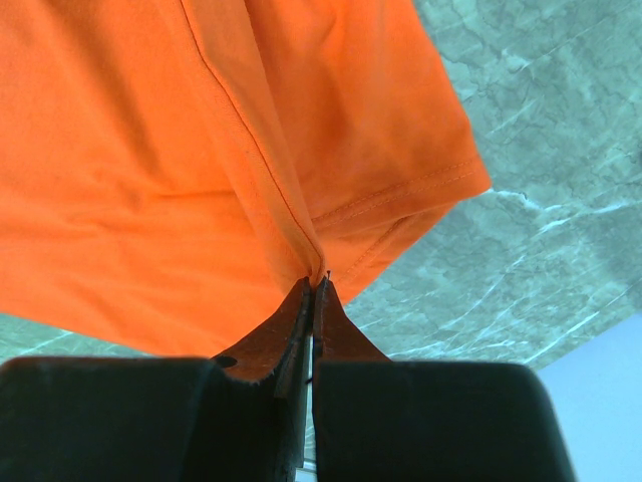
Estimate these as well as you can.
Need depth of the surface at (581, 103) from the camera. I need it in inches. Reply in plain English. From the lens, the surface at (581, 103) is about 8.2 in away.
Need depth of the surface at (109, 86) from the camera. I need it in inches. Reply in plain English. From the lens, the surface at (109, 86) is about 6.1 in away.
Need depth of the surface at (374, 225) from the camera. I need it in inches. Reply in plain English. From the lens, the surface at (374, 225) is about 8.4 in away.
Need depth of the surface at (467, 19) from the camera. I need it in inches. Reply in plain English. From the lens, the surface at (467, 19) is about 6.7 in away.
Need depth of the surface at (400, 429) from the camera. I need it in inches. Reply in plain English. From the lens, the surface at (400, 429) is about 1.2 in away.
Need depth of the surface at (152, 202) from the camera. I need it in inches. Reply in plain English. From the lens, the surface at (152, 202) is about 7.5 in away.
